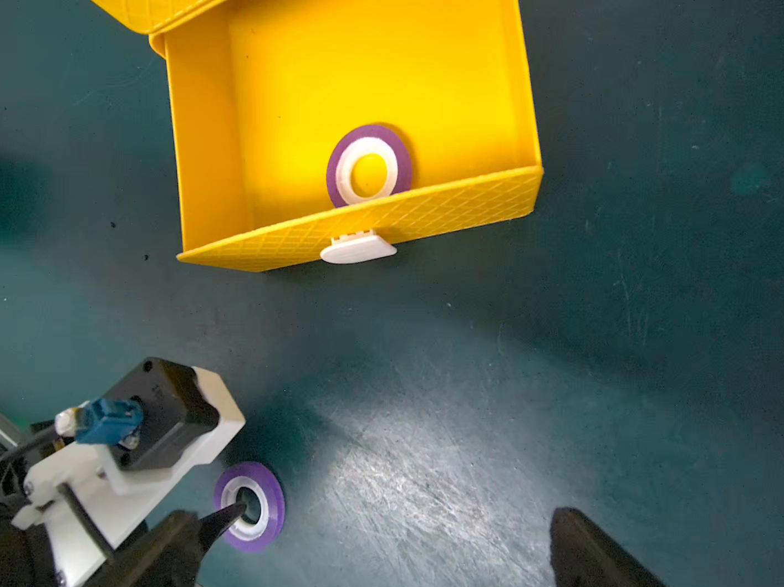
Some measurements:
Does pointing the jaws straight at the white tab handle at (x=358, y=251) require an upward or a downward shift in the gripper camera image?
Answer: up
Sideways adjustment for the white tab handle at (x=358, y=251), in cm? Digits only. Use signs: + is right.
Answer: -0.7
